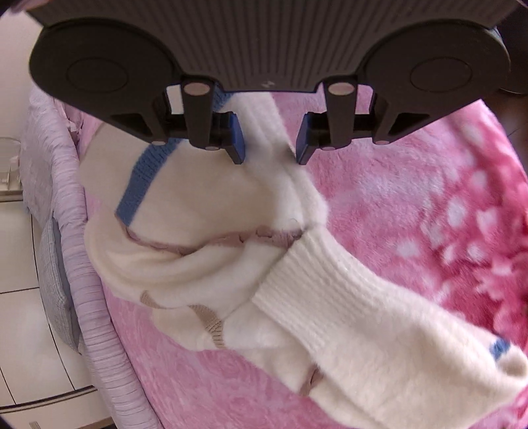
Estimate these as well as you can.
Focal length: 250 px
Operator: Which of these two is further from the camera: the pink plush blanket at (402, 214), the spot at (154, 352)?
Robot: The spot at (154, 352)
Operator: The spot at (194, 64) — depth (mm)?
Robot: 54mm
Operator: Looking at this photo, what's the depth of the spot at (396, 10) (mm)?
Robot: 34mm
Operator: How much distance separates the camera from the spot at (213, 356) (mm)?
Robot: 280mm
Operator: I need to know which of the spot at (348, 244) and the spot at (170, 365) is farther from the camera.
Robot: The spot at (170, 365)
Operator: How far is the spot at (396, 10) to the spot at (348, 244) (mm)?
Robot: 161mm
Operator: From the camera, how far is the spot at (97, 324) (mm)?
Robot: 496mm
